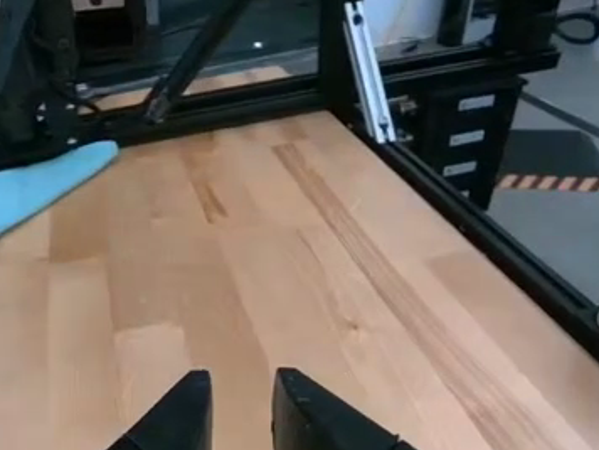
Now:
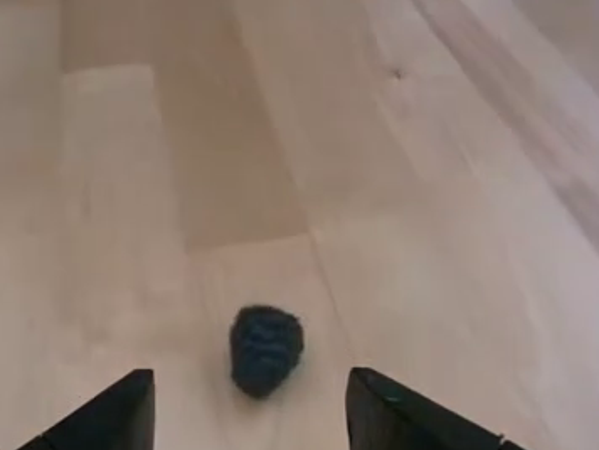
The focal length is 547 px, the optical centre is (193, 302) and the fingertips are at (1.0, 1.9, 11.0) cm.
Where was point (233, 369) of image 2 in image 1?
out of view
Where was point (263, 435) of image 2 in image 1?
out of view
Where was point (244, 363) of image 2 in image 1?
out of view
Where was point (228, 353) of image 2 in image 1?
out of view
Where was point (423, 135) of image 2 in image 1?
[376, 375]
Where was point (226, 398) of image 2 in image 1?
out of view
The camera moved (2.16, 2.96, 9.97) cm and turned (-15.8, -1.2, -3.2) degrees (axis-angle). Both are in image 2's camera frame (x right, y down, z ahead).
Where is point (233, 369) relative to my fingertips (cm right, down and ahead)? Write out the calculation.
In image 1: out of view, so can't triangulate
Depth by eye ≈ 16.1 cm
Right of the camera = (x - centre x) * depth / focal length = (233 - 193) * 16.1 / 547 = 1.2 cm
Down from the camera = (y - centre y) * depth / focal length = (369 - 302) * 16.1 / 547 = 2.0 cm
From the fingertips = (right, down, depth) - fingertips = (1.2, 2.0, 16.1) - (1.0, 1.9, 11.0) = (0.2, 0.1, 5.1) cm
Would the fingertips close on that exact spot? no
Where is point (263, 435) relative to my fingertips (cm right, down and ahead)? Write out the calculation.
In image 1: out of view, so can't triangulate
Depth by eye ≈ 15.8 cm
Right of the camera = (x - centre x) * depth / focal length = (263 - 193) * 15.8 / 547 = 2.0 cm
Down from the camera = (y - centre y) * depth / focal length = (435 - 302) * 15.8 / 547 = 3.8 cm
From the fingertips = (right, down, depth) - fingertips = (2.0, 3.8, 15.8) - (1.0, 1.9, 11.0) = (1.0, 1.9, 4.8) cm
Would the fingertips close on that exact spot? no
